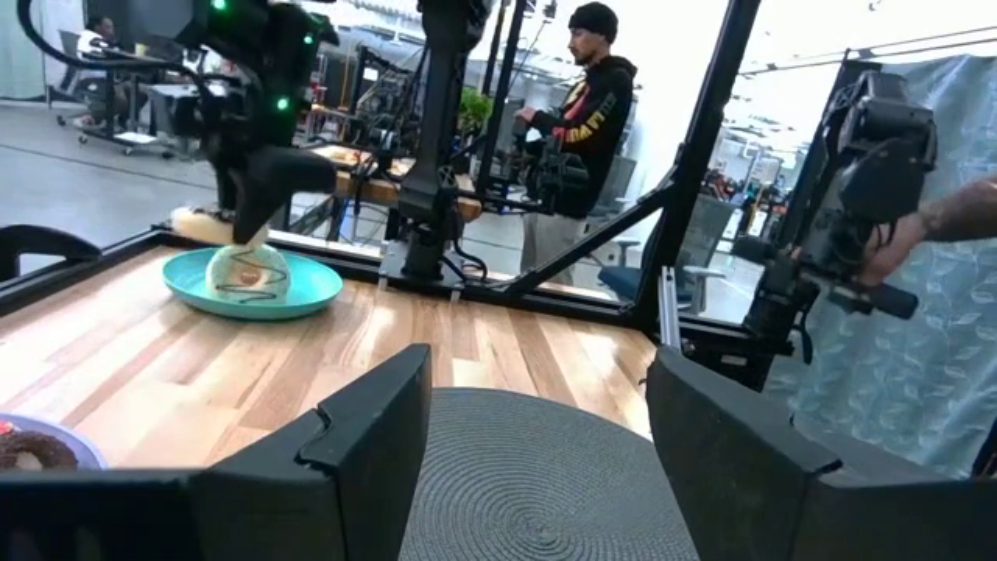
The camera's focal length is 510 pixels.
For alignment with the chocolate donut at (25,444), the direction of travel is left.
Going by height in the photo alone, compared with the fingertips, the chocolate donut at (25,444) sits lower.
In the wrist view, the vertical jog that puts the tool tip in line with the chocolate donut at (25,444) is 13 centimetres down.
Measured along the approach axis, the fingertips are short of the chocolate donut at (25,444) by 15 centimetres.
